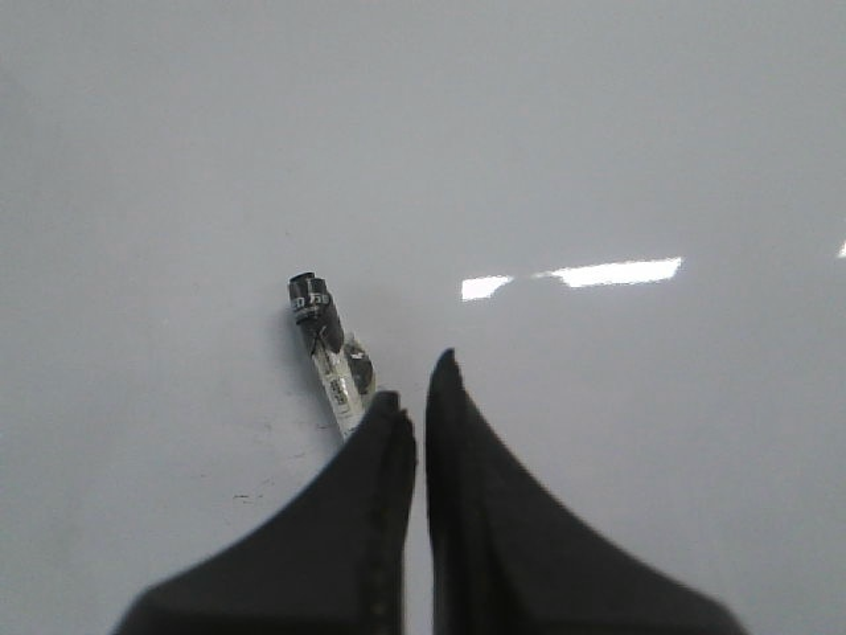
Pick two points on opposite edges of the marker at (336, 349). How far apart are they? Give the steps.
Real span ≈ 2.9 cm
Opposite edges: (311, 360), (358, 341)
Span in the image = sqrt((358 - 311)^2 + (360 - 341)^2) = 51 px
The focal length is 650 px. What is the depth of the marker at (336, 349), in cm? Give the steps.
Depth = focal length * real span / span in the image = 650 * 2.9 / 51 = 37.0 cm
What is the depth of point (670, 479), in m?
0.349
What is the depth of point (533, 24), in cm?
36.6
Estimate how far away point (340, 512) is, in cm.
7.7
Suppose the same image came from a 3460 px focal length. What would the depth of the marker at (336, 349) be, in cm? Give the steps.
Depth = focal length * real span / span in the image = 3460 * 2.9 / 51 = 196.7 cm
